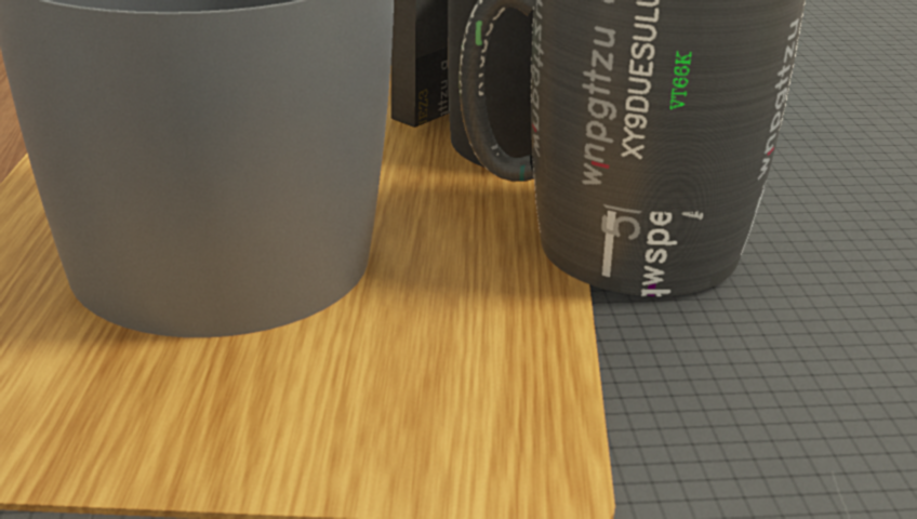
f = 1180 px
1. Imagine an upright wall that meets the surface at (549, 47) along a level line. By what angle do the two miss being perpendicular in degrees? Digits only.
89
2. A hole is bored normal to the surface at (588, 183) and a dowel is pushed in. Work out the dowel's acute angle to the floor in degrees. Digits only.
5
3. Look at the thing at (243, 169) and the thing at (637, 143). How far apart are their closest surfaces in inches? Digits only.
1.2
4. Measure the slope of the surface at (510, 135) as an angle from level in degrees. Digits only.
87
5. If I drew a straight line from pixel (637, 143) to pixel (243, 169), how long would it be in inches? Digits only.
5.3
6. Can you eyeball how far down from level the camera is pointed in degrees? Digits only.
29
